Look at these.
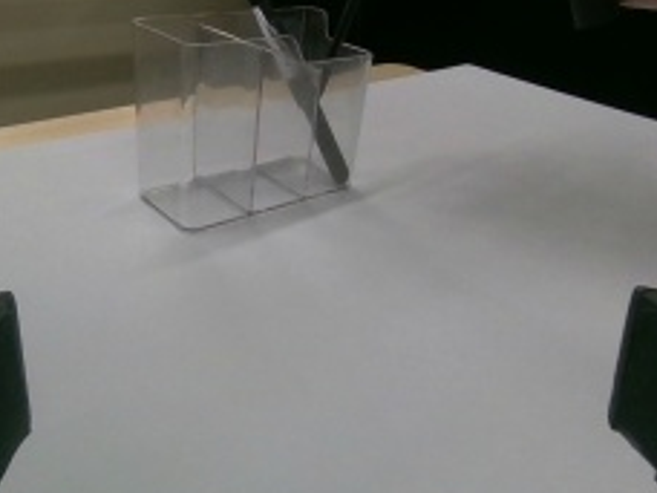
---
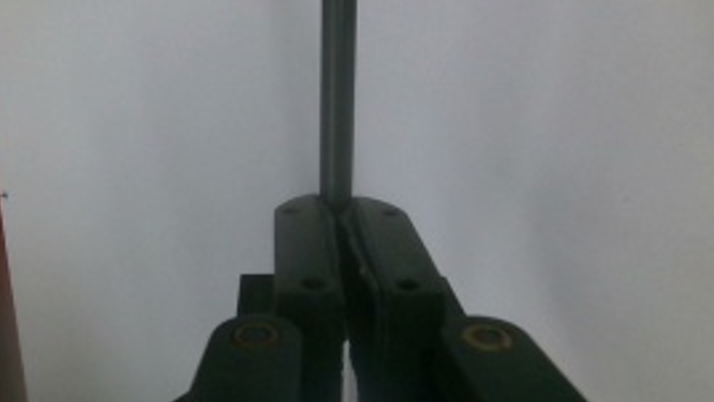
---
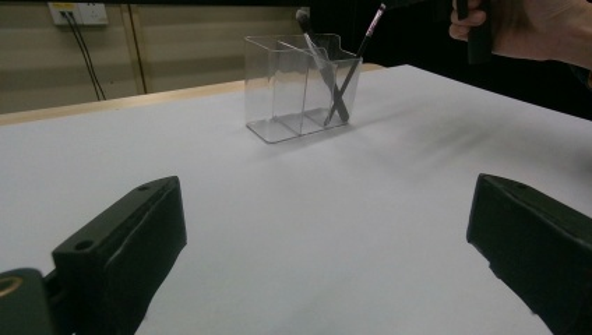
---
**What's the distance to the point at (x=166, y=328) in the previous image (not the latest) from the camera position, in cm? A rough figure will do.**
It's roughly 17 cm from the lens.

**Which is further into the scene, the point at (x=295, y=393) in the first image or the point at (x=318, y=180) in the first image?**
Looks like the point at (x=318, y=180) in the first image.

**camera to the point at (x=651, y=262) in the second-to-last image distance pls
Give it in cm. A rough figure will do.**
Its depth is about 16 cm.

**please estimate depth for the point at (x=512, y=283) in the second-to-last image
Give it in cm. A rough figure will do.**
I'd say 16 cm.

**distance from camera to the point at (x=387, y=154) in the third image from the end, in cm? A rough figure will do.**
It's roughly 47 cm from the lens.

